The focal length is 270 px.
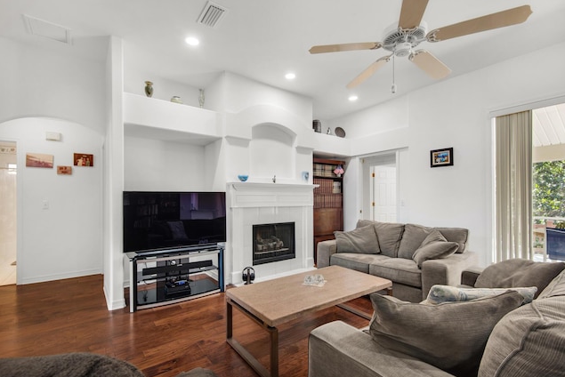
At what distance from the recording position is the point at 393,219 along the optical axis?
6017 mm

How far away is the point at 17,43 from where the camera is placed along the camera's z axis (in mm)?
3077

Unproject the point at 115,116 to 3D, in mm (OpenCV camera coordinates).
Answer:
(-1870, -811, 3042)

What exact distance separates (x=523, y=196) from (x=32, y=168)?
663cm

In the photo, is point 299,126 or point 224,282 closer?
point 224,282

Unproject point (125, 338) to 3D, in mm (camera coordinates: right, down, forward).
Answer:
(-1383, 1318, 2387)

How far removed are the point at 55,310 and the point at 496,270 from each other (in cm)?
422

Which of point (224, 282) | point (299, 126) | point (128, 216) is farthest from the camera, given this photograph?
point (299, 126)

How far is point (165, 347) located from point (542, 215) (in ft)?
14.9

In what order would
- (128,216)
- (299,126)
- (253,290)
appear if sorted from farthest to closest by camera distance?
(299,126), (128,216), (253,290)

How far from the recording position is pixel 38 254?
3.91 m

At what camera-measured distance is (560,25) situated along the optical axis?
2.77 m

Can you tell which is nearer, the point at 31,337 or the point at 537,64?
the point at 31,337

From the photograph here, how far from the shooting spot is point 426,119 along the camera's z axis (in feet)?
14.3

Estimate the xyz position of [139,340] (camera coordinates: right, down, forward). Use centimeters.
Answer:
(-124, 132, 236)

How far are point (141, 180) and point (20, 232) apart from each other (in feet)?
5.81

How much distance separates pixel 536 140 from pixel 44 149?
6.94 metres

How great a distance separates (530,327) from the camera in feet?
2.53

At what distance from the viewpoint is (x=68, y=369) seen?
0.52 meters

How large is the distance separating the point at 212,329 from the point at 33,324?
1.74 m

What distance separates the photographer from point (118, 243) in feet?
9.97

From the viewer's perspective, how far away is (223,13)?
2627 mm

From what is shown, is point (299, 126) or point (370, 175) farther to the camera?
point (370, 175)
